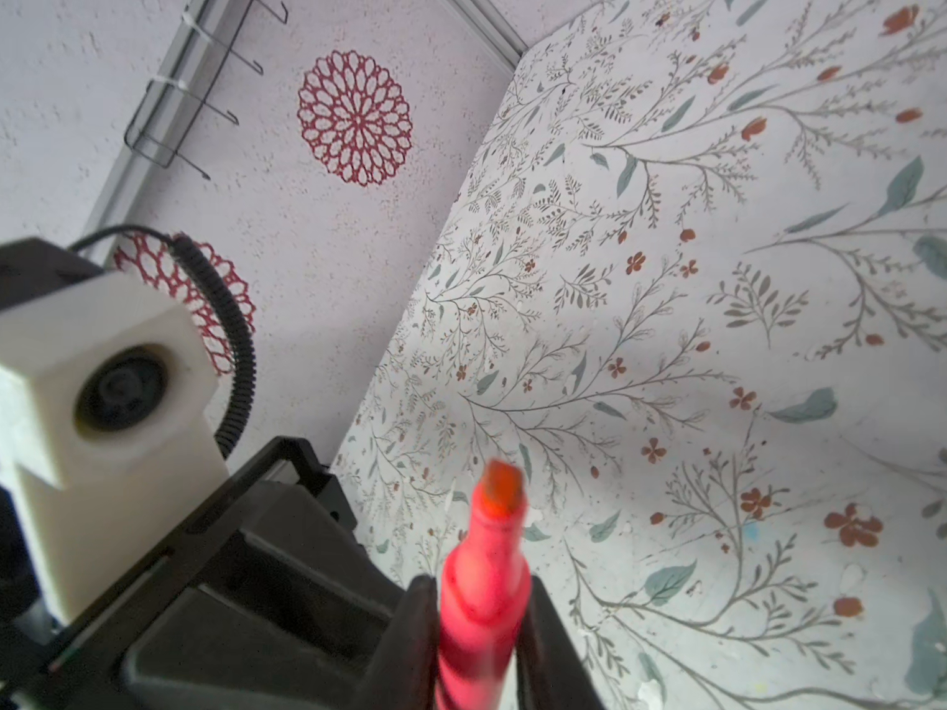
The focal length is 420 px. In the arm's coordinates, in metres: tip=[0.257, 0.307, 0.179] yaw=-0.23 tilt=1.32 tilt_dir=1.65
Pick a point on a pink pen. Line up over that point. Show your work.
Pink pen: at (487, 577)
Going straight down, the gripper lands at: (770, 659)
Error right in the image ≈ 0.028 m, ignoring height (the point only appears left of the landing spot because of the viewpoint)
Error up in the image ≈ -0.006 m, ignoring height (the point only appears above the landing spot because of the viewpoint)
Image right, in the arm's axes = (cos(yaw), sin(yaw)) = (cos(-0.23), sin(-0.23)) = (0.974, -0.228)
Image up, in the arm's axes = (-sin(yaw), cos(yaw)) = (0.228, 0.974)
Move = error right × image right + error up × image up = 0.028 × (0.974, -0.228) + (-0.006) × (0.228, 0.974) = (0.026, -0.012) m
Target = tip + move = (0.257, 0.307) + (0.026, -0.012) = (0.283, 0.295) m
Length of the move = √(0.026² + (-0.012)²) = 0.029 m
Already lined up (within 0.02 m)? 0.029 ≥ 0.02, so no
